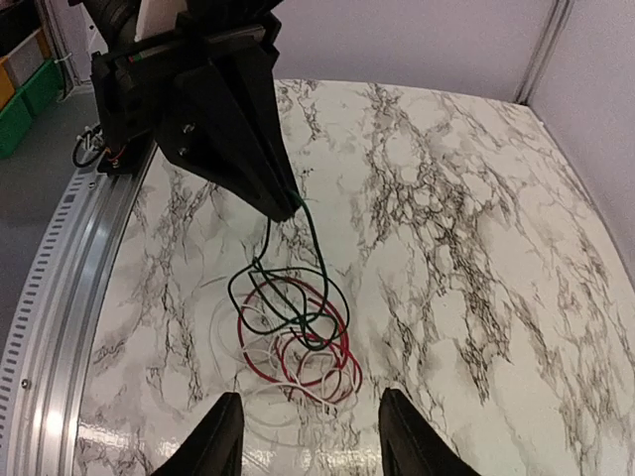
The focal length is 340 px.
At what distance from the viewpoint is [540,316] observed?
0.324 meters

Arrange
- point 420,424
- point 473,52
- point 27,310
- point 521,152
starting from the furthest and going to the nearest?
point 473,52, point 521,152, point 27,310, point 420,424

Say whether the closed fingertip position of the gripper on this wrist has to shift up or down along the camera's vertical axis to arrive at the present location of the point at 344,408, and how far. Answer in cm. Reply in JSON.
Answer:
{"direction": "down", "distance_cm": 9.8}

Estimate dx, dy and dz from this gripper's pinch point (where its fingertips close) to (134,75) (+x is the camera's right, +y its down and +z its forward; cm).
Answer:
(-7.4, -11.8, 2.6)

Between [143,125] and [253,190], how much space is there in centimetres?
7.0

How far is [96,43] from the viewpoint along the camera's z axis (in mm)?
329

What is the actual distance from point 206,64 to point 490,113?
0.604 metres

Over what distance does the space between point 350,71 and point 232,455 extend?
27.11 inches

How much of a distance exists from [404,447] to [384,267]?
28.9 centimetres

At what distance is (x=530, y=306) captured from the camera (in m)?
0.331

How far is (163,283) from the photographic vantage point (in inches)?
13.06

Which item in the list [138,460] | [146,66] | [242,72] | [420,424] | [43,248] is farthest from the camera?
[43,248]

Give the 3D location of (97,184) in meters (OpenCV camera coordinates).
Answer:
(-0.295, -0.070, 0.413)

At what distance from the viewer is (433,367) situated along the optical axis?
29.3 cm

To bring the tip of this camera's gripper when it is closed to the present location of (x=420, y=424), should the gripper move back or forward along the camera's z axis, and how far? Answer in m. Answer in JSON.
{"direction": "back", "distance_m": 0.022}

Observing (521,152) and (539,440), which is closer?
(539,440)

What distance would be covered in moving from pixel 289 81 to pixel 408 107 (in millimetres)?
217

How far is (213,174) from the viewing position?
171mm

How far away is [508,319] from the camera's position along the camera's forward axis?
1.057 feet

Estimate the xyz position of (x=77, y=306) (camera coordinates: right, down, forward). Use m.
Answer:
(-0.251, 0.078, 0.308)

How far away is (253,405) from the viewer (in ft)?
0.878

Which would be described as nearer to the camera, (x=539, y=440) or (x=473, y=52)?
(x=539, y=440)

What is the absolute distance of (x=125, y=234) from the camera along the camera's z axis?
365 millimetres

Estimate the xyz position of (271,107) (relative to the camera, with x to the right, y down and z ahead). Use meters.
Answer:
(-0.018, -0.060, 0.152)

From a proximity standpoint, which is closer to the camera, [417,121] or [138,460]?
[138,460]

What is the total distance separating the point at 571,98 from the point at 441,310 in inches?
21.44

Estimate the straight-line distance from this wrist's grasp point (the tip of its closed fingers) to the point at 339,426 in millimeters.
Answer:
202
